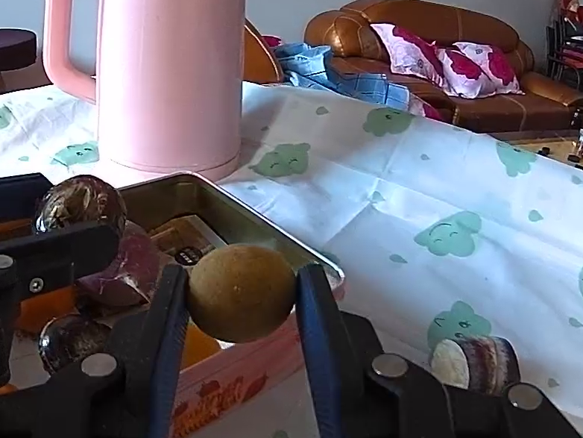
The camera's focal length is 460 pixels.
If the image centre were the origin and the x-axis pointed left, would the tall pink kettle's x value be negative or positive? Positive.
If a lidar swept both from the same distance, which of the tall pink kettle or the brown fruit at x=243, y=286 would it hit with fewer beams? The brown fruit.
If each had a box made to fit it snugly and you swapped their boxes, which would not fit in its new box, the brown fruit at x=243, y=286 or the tall pink kettle? The tall pink kettle.
Turn the image a quarter turn anticlockwise: which of the tall pink kettle or the brown fruit at x=243, y=286 is then nearer the left-hand edge? The tall pink kettle.
